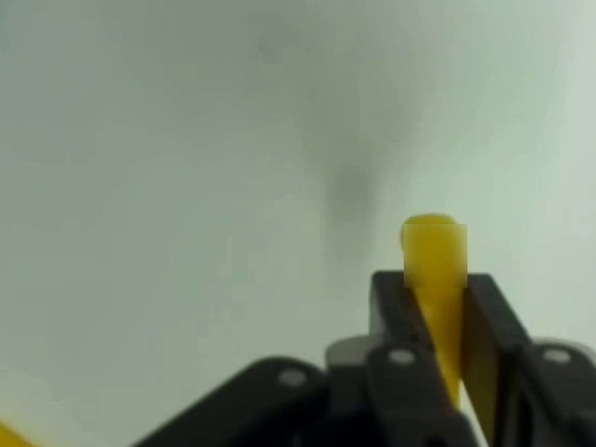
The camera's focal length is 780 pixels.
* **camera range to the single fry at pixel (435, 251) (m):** 0.161
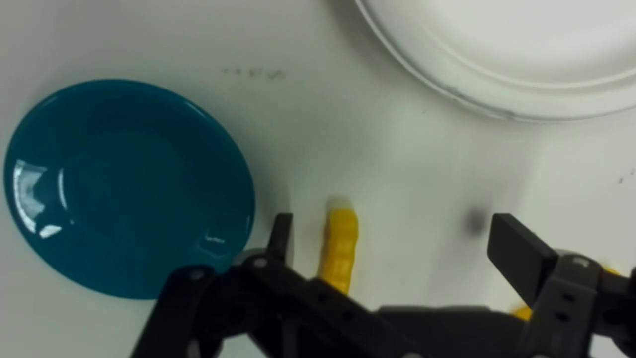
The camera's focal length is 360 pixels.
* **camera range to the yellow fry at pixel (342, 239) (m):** 0.161
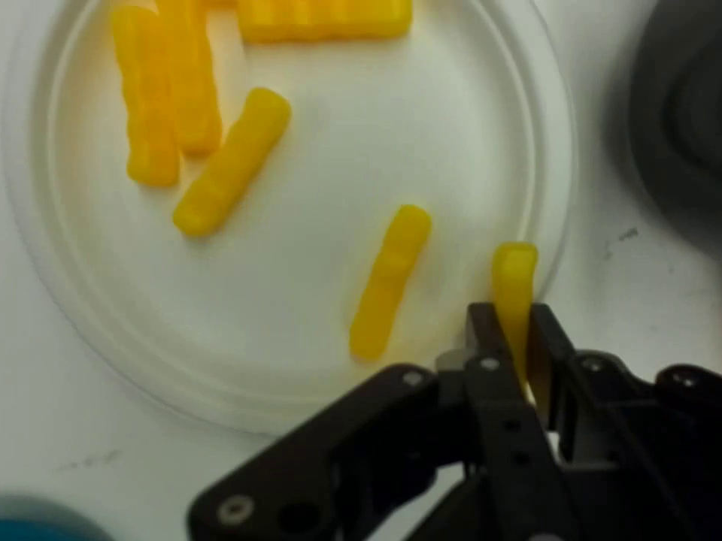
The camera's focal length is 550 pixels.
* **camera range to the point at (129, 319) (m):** 0.188
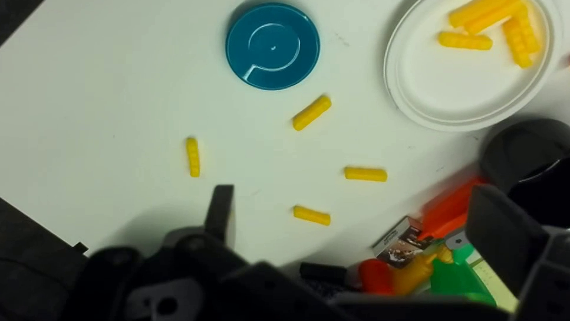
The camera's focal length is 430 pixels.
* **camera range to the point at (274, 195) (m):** 0.584
